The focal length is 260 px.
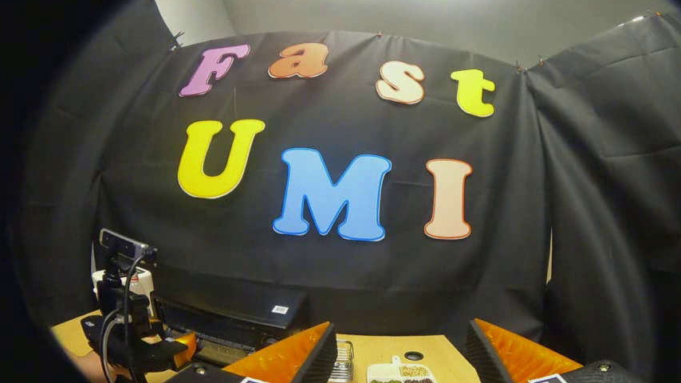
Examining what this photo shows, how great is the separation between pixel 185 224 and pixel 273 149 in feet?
1.42

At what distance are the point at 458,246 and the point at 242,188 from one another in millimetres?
737

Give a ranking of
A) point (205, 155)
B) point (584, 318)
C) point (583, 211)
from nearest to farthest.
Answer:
1. point (584, 318)
2. point (583, 211)
3. point (205, 155)

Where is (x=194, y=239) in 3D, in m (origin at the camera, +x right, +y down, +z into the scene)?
(-0.515, 0.163, 0.774)

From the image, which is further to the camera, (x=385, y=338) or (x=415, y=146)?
(x=415, y=146)

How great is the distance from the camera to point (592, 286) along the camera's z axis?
0.43 metres

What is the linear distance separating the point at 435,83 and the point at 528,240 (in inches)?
30.50

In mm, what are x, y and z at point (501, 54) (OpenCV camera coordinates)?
(783, -886, 996)

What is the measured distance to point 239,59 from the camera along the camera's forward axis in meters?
0.94

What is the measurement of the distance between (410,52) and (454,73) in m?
0.22

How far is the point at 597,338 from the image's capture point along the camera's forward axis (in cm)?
33.3

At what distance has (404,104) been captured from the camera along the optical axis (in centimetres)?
86.8

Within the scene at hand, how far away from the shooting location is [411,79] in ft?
2.96

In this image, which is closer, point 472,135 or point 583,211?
point 583,211

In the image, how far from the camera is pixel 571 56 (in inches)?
24.35

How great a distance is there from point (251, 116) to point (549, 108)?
117.0 centimetres

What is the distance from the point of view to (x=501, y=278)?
684 mm

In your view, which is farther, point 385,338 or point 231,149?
point 231,149

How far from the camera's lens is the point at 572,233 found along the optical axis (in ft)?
1.86

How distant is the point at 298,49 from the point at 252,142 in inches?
20.16

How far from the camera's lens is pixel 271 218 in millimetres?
785

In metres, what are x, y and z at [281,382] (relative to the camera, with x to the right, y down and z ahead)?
(-0.031, 0.086, 0.076)

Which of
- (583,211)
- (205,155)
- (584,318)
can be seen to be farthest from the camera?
(205,155)
